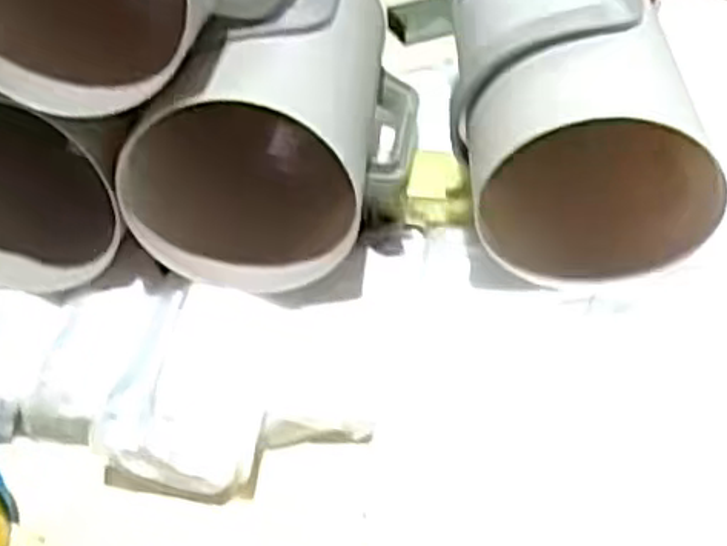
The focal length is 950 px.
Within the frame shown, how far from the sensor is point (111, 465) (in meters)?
0.62

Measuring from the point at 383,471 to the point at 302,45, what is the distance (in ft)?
0.96

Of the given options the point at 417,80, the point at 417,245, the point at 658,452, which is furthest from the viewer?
the point at 417,80

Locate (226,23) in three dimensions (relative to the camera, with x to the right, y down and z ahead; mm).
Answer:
(-91, -165, 623)

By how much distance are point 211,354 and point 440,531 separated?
183 millimetres

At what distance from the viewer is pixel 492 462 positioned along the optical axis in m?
0.58

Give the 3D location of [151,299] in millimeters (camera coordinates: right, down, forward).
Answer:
(-150, 18, 668)

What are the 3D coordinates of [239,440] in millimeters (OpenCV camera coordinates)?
(-78, 105, 598)

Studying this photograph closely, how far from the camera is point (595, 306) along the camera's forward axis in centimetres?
64.0

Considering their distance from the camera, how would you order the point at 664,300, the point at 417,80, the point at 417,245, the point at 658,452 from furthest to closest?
1. the point at 417,80
2. the point at 417,245
3. the point at 664,300
4. the point at 658,452

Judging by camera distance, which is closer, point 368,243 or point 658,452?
point 658,452

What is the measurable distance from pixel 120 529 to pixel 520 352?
0.915ft

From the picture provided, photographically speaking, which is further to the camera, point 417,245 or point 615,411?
point 417,245

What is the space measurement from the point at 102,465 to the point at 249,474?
0.341 feet

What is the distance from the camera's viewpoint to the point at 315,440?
622mm

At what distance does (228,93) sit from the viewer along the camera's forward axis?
0.58m

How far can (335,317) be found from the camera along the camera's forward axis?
0.66m

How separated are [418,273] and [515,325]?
87 mm

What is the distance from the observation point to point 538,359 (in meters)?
0.62

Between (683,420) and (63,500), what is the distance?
395 mm

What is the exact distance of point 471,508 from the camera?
560 millimetres

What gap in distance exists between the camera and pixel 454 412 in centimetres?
60.6
